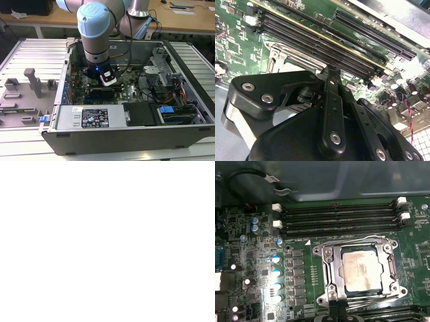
<question>Work out which of the point at (415, 193) and the point at (271, 279) is closer to the camera. Tell me briefly.</question>
<answer>Closer: the point at (271, 279)</answer>
<question>The cpu cover located at (389, 265) is how far from the point at (271, 279)? Use cm. Tell me briefly.</question>
<answer>Straight line: 13.3 centimetres.</answer>
<question>Give me the range from the camera to the point at (316, 190). Use cm. Answer in a sentence.</question>
<answer>The camera is 19.0 centimetres from the point at (316, 190).</answer>
<question>How far into the scene is the cpu cover located at (389, 265), counting from the camera? Use cm. Tell me briefly.</question>
<answer>About 18.1 centimetres.</answer>
<question>How far does the camera sit from the point at (364, 304)? Use cm. Tell me briefly.</question>
<answer>Somewhere near 17.2 centimetres.</answer>
<question>Find the depth of the point at (226, 216). Use cm. Tell me briefly.</question>
<answer>Maybe 19.2 centimetres.</answer>
<question>Can you measure the point at (415, 193) to the point at (364, 304)? Use cm. Tell me briefly.</question>
<answer>15.7 centimetres</answer>
